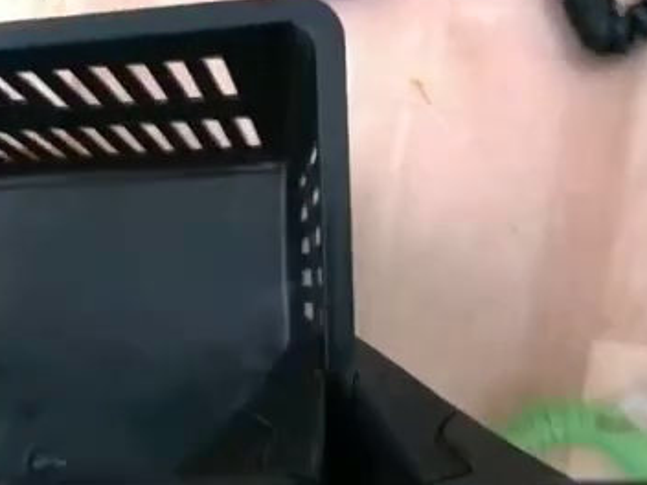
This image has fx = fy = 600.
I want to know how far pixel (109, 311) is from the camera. 14.5 cm
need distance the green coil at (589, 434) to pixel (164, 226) 10.9 cm
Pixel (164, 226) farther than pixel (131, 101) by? 2.9 cm
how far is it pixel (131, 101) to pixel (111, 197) 3.7 cm
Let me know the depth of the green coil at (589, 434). 13.5 cm
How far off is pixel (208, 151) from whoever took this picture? 13.9 cm
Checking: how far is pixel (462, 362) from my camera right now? 14.2 cm
